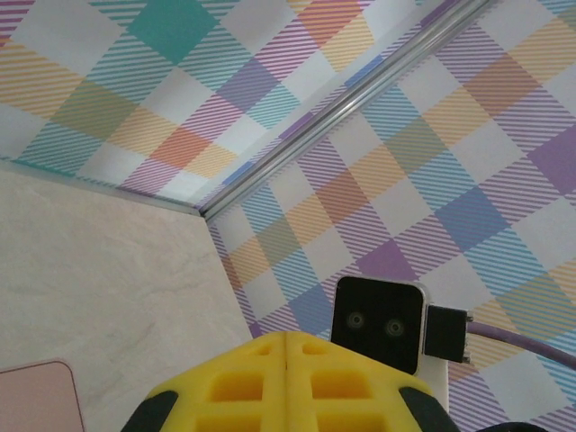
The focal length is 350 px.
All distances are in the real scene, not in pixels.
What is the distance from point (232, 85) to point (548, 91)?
1.757 feet

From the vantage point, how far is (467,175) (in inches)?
25.04

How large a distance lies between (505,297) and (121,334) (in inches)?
23.66

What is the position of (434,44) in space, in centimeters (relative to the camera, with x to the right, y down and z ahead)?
(29.8, -33.9, 68.8)

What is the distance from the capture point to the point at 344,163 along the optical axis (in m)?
0.754

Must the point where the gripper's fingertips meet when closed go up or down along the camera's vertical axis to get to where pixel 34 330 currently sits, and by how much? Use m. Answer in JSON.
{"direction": "down", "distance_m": 0.094}

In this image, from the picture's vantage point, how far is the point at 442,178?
0.656 metres

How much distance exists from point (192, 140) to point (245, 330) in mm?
388

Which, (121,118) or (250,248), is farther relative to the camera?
(250,248)

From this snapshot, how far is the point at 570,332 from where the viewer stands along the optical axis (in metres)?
0.536

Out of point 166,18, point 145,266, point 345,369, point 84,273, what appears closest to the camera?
point 345,369

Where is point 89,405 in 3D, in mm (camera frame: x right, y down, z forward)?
(-220, 215, 399)

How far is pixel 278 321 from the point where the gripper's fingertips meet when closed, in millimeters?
706

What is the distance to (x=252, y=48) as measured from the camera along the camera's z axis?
550 mm

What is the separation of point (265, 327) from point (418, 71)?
2.056ft

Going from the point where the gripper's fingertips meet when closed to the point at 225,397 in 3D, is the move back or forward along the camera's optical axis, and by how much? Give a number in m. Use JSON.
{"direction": "back", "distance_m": 0.022}

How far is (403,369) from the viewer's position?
15.4 centimetres

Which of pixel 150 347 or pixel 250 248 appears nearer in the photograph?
pixel 150 347

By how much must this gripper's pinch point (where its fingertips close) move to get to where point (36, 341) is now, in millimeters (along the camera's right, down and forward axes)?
(-277, 105, 300)

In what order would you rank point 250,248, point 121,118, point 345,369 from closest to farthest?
point 345,369 < point 121,118 < point 250,248

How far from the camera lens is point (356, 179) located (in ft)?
2.416

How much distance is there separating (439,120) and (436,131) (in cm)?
2.3

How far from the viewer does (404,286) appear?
161 millimetres

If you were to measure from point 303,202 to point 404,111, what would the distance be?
281 mm

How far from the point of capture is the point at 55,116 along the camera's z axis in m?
0.492

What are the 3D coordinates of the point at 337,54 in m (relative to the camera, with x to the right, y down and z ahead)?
(0.101, -0.298, 0.643)

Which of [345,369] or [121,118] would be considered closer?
[345,369]
